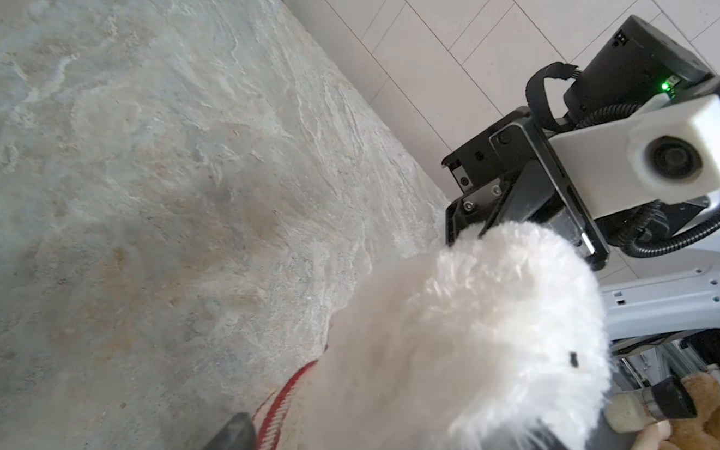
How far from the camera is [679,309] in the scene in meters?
0.388

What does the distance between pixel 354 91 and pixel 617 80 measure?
608mm

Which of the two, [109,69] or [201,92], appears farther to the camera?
[201,92]

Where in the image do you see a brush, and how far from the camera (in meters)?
(652,405), 0.599 meters

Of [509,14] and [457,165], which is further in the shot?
[509,14]

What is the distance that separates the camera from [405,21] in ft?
2.397

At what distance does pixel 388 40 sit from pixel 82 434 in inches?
29.43

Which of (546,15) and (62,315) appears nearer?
(62,315)

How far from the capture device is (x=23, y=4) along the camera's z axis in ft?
1.424

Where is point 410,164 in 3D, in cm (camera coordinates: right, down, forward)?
(10.3, -11.4, 73.4)

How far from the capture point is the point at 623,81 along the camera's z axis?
0.196m

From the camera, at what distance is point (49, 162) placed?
36.2cm

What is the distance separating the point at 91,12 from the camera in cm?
48.1

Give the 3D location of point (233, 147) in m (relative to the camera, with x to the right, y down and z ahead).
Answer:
(-0.167, -0.096, 0.495)

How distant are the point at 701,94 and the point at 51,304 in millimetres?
433

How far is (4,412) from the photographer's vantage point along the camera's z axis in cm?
26.2

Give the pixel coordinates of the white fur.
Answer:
(442, 354)

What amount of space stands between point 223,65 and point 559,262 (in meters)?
0.587

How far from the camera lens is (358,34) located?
0.790m

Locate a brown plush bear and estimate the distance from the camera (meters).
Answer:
(709, 444), 0.633 meters
